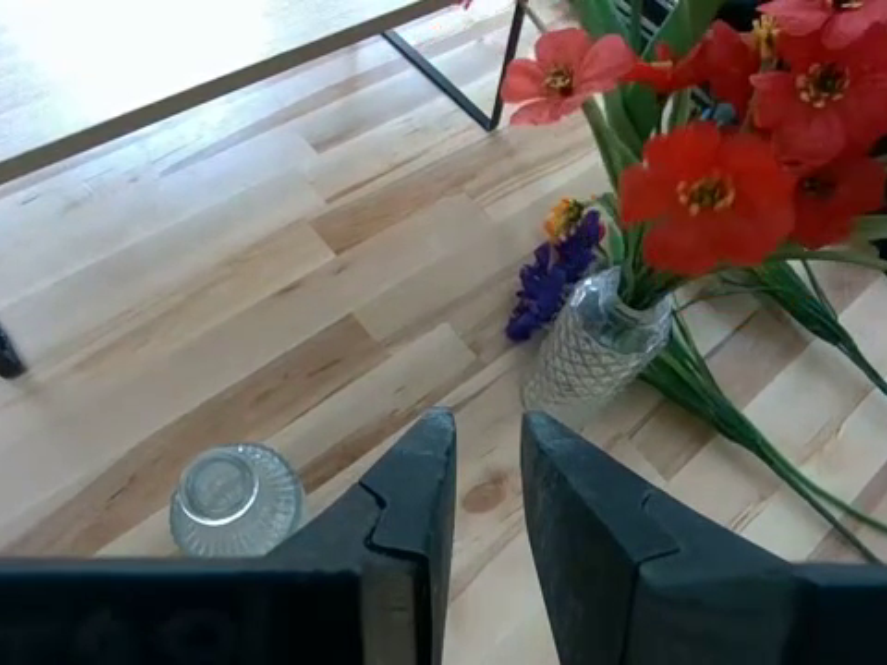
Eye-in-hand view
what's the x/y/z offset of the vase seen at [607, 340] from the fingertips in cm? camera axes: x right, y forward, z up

(7.3, 18.9, 1.7)

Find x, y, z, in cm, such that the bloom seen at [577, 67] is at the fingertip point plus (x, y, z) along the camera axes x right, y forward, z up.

(3.2, 7.4, 10.2)

